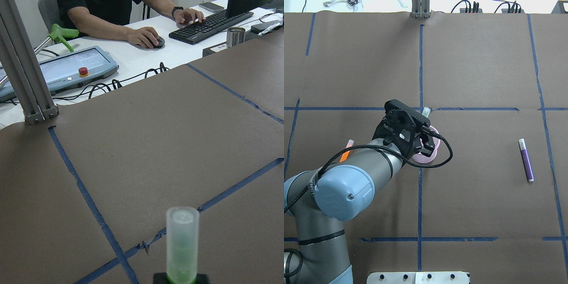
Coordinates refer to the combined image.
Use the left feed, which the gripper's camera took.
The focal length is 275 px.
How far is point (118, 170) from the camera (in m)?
0.48
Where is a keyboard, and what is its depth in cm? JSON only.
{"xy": [210, 23], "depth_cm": 121.1}
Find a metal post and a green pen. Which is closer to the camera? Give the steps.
Metal post: at (17, 59), depth ~ 50.6 cm
Green pen: at (182, 245), depth ~ 13.3 cm
Compare the depths: 13.3 < 50.6
Closer: green pen
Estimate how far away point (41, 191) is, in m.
0.46
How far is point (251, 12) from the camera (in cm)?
128.3
